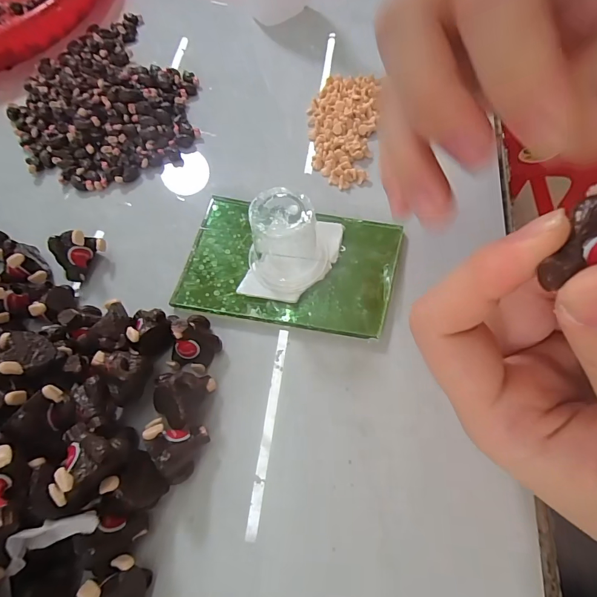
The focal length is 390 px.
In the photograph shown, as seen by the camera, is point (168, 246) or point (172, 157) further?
point (172, 157)

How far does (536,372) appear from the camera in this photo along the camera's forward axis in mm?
112

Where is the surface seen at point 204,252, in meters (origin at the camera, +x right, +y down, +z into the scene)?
(-0.048, -0.024, 0.202)

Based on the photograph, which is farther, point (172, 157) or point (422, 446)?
point (172, 157)

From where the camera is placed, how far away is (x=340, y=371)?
175mm

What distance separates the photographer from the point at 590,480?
0.326 ft

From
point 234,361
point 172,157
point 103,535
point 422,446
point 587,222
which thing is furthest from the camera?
point 172,157

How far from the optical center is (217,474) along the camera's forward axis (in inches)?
6.20

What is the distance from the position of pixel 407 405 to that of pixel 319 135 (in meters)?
0.163

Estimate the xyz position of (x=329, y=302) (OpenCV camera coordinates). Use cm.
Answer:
(1.5, 0.2, 18.4)

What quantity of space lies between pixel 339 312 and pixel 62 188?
181 mm

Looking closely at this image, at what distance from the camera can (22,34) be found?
278 mm

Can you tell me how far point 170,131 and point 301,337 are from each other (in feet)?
0.522

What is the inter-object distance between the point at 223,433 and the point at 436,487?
0.290 ft

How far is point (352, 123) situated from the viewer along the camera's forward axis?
23.5 cm

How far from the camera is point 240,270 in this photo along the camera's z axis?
19.5 centimetres

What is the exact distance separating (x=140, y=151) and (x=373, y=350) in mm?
182

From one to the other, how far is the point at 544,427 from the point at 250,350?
11.8 centimetres

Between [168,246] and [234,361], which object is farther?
[168,246]

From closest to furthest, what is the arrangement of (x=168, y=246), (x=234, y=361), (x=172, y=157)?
(x=234, y=361) → (x=168, y=246) → (x=172, y=157)

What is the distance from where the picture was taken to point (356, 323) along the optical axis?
0.589 feet

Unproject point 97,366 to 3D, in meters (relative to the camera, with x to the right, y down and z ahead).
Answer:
(-0.083, 0.028, 0.161)

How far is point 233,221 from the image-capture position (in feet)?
0.689
